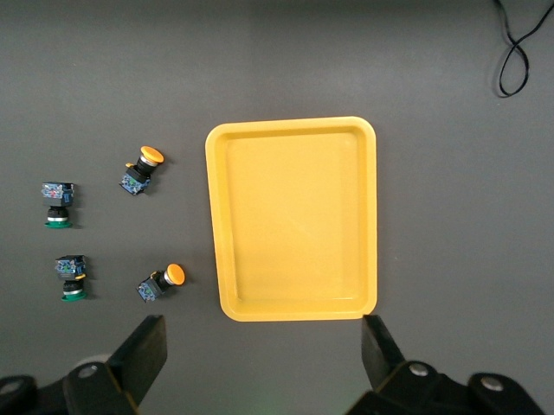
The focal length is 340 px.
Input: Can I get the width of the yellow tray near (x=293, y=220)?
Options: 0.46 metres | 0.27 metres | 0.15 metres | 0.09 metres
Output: 0.27 metres
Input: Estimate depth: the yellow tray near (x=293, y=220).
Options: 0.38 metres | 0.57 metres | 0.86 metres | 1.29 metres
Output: 0.57 metres
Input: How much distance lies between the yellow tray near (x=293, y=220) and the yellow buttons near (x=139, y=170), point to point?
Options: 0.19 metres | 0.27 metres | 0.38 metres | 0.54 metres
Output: 0.27 metres
